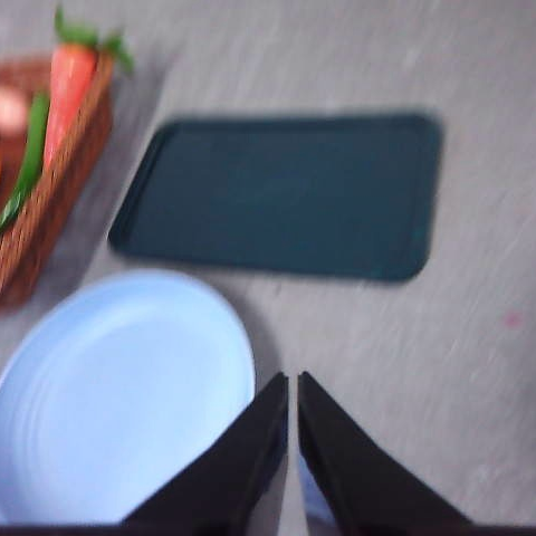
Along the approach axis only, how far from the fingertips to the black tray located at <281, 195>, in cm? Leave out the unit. 30.4
